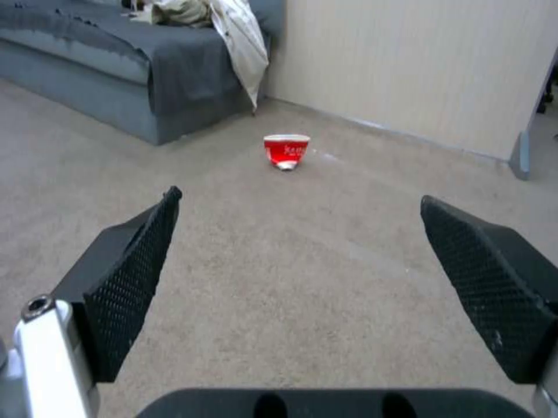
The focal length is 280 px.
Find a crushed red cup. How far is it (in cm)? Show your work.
Pixel: (285, 150)
Endpoints: (266, 152), (304, 152)
Size in pixels = 304 - 266 = 38 px
Actual size ~ 12.8 cm
Depth = focal length * actual size / size in pixels = 280 * 12.8 / 38 = 94.3 cm
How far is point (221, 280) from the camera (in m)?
0.569
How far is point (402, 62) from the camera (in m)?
1.205
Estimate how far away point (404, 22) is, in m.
1.157
